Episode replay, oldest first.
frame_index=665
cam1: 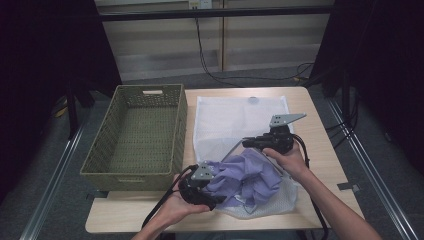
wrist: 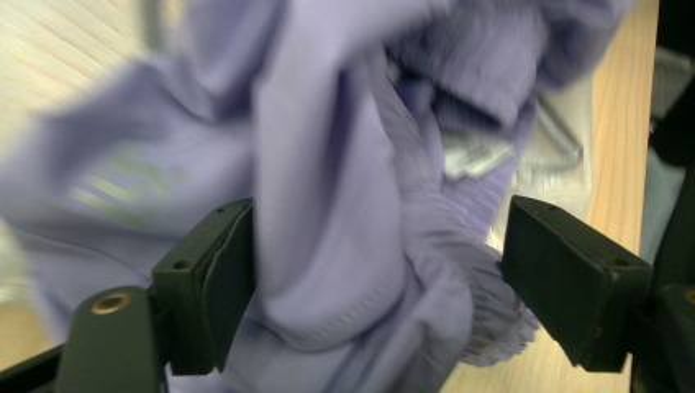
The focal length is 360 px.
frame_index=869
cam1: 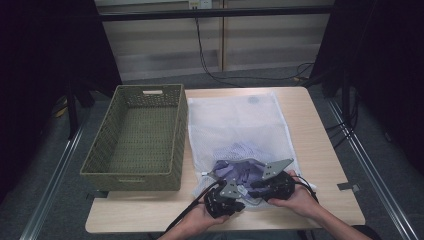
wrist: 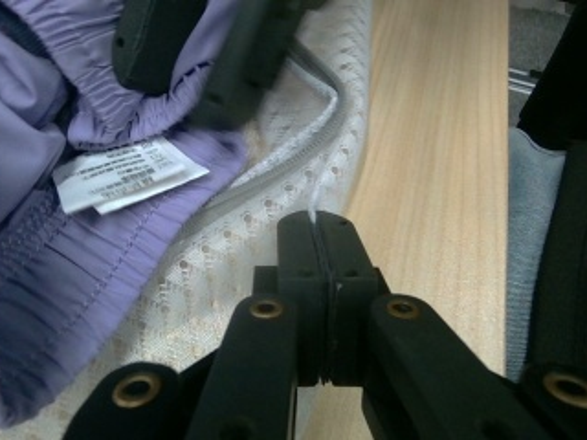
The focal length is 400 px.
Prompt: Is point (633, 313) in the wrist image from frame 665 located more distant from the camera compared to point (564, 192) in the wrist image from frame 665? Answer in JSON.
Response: {"value": false}

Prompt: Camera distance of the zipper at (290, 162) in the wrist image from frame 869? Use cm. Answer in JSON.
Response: {"value_cm": 10.8}

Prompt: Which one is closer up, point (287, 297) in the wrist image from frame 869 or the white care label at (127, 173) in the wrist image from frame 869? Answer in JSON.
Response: {"value": "point (287, 297) in the wrist image from frame 869"}

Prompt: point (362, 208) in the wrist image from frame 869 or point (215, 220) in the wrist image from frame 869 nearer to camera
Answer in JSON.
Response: {"value": "point (215, 220) in the wrist image from frame 869"}

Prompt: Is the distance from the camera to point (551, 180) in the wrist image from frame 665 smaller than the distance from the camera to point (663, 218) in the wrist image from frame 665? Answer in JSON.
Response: {"value": true}

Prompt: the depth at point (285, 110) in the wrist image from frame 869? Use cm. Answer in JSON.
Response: {"value_cm": 12.7}

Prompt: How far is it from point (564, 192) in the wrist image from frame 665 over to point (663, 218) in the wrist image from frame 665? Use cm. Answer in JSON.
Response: {"value_cm": 8.9}

